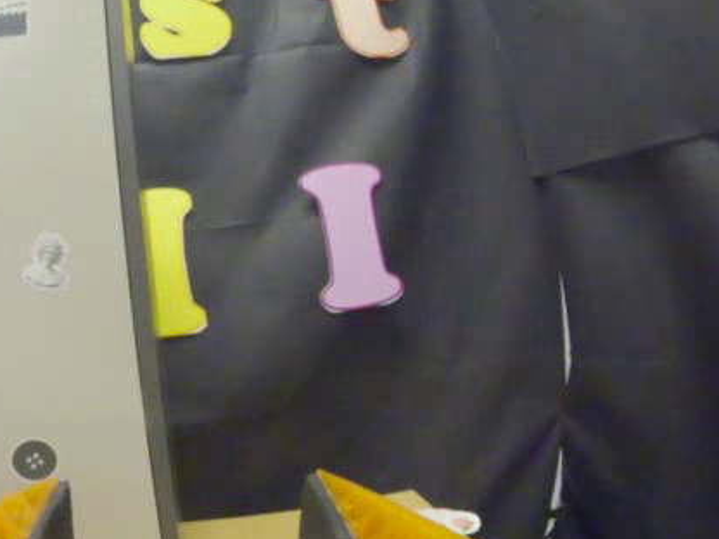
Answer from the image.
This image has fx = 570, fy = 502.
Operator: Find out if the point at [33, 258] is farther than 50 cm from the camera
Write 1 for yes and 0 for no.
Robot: 0
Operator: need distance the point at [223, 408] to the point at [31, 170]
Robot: ~49.3 cm
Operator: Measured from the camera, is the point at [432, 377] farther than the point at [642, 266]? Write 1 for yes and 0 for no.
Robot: 1
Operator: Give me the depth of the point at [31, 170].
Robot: ~23.2 cm
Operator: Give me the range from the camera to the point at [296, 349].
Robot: ~67.4 cm
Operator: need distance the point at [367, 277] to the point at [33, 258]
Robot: ~49.3 cm
